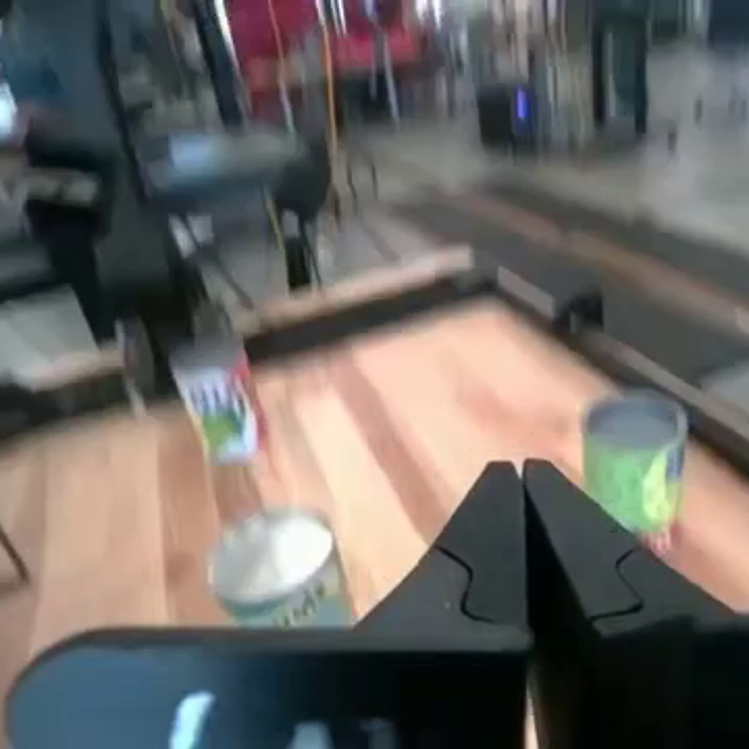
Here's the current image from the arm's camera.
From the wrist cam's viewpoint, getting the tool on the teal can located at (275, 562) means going down.
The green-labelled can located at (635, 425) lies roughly 337 millimeters from the fingertips.
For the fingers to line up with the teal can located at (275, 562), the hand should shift 94 millimeters to the left.
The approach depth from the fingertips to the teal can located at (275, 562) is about 189 millimeters.
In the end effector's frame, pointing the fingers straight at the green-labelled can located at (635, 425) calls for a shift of 112 millimeters to the right and 120 millimeters down.
